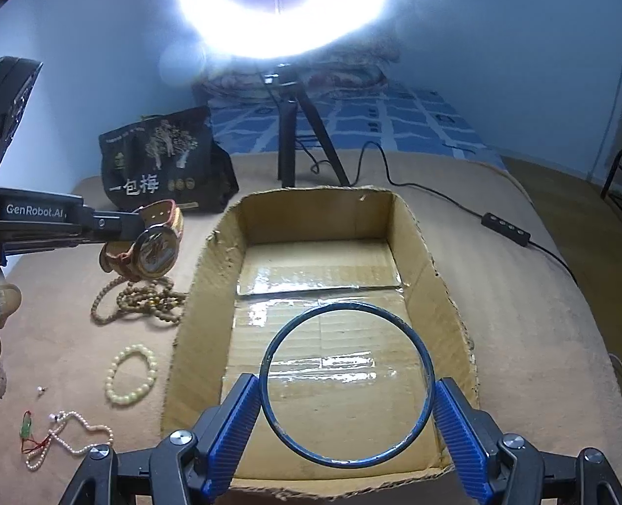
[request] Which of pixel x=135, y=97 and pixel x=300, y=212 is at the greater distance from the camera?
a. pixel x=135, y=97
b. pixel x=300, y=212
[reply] a. pixel x=135, y=97
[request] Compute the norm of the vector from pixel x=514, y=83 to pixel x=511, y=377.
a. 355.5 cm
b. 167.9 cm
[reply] b. 167.9 cm
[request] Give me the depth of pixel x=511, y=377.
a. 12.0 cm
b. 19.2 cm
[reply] b. 19.2 cm
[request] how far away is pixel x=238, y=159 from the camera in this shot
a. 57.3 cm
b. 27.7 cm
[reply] a. 57.3 cm
